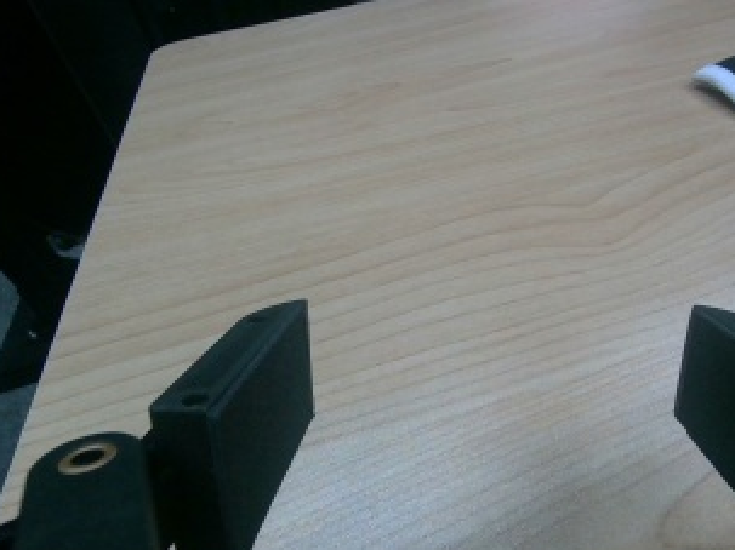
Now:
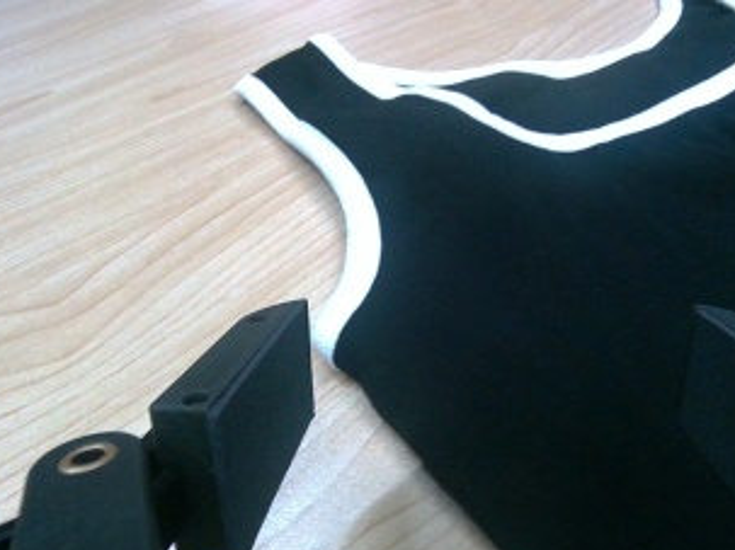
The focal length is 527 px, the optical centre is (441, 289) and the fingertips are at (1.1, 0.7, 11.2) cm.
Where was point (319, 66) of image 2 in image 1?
out of view
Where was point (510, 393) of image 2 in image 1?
out of view
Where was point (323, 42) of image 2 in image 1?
out of view
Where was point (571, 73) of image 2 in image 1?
out of view
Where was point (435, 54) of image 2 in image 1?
out of view
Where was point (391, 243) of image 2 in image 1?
out of view
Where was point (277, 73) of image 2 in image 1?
out of view
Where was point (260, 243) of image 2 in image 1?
out of view
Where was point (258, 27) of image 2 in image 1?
[685, 31]
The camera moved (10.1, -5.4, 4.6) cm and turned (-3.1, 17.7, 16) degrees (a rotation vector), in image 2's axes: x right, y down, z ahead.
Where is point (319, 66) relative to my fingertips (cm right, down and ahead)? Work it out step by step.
In image 1: out of view, so can't triangulate
Depth: about 23.2 cm
Right of the camera = (x - centre x) * depth / focal length = (319 - 441) * 23.2 / 527 = -5.4 cm
Down from the camera = (y - centre y) * depth / focal length = (66 - 289) * 23.2 / 527 = -9.8 cm
From the fingertips = (right, down, depth) - fingertips = (-5.4, -9.8, 23.2) - (1.1, 0.7, 11.2) = (-6.5, -10.5, 12.0) cm
Would the fingertips close on that exact spot? no
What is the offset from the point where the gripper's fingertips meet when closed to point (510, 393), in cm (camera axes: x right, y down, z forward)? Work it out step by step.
In image 1: out of view, so can't triangulate
Depth: about 12.8 cm
Right of the camera = (x - centre x) * depth / focal length = (510 - 441) * 12.8 / 527 = 1.7 cm
Down from the camera = (y - centre y) * depth / focal length = (393 - 289) * 12.8 / 527 = 2.5 cm
From the fingertips = (right, down, depth) - fingertips = (1.7, 2.5, 12.8) - (1.1, 0.7, 11.2) = (0.6, 1.8, 1.6) cm
Would the fingertips close on that exact spot? no
